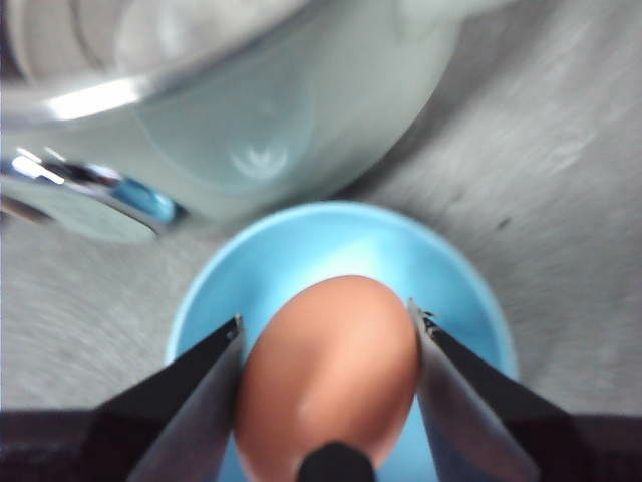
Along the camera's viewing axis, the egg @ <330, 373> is 9.8 centimetres out.
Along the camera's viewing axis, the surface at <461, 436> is 9.7 centimetres out.
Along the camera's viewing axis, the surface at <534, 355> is 20.3 centimetres out.
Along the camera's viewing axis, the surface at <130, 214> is 14.8 centimetres out.
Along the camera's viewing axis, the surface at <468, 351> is 10.9 centimetres out.
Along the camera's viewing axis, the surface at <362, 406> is 9.6 centimetres out.
